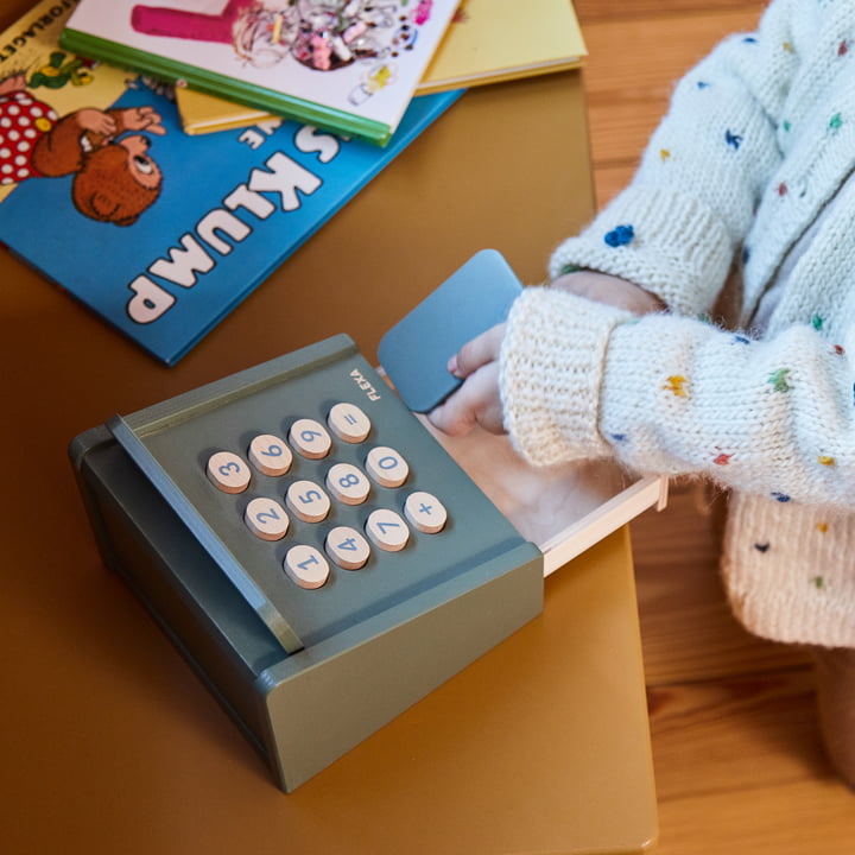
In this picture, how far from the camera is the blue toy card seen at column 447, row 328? 32.3 in
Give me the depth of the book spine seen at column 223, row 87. 36.1 in
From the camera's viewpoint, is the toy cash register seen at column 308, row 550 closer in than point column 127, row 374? yes
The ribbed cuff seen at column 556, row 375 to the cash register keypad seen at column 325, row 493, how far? 5.3 in
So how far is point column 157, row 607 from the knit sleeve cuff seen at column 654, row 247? 13.3 in
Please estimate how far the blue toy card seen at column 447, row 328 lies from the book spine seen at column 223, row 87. 8.1 in
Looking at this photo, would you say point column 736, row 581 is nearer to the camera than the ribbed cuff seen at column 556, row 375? no
